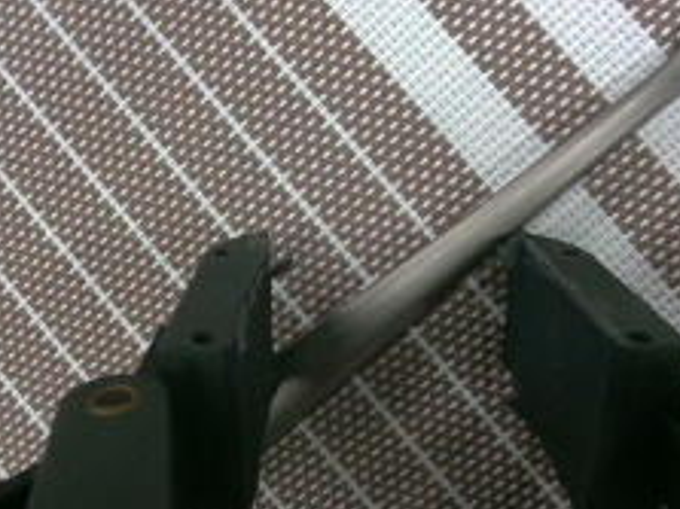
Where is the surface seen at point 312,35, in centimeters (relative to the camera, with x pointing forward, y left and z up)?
(11.5, 0.5, 3.9)

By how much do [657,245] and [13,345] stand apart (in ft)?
0.390

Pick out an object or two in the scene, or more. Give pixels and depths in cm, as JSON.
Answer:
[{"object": "metal fork", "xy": [608, 135], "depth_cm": 10.9}]

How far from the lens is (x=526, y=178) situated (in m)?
0.110

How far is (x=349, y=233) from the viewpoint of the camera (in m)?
0.117

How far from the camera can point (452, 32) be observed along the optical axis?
11.2 centimetres

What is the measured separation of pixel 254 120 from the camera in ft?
0.387

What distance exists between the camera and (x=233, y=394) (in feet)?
0.223

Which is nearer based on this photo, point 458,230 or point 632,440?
point 632,440

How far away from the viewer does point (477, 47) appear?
0.112 metres

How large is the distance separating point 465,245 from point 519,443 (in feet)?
0.119

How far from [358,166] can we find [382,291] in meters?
0.022

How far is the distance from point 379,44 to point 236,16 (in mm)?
26

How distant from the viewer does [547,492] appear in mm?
115

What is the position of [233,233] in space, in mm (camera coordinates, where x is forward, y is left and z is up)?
(120, 19, 4)

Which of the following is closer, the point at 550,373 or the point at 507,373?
the point at 550,373

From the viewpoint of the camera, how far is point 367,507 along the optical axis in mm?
120
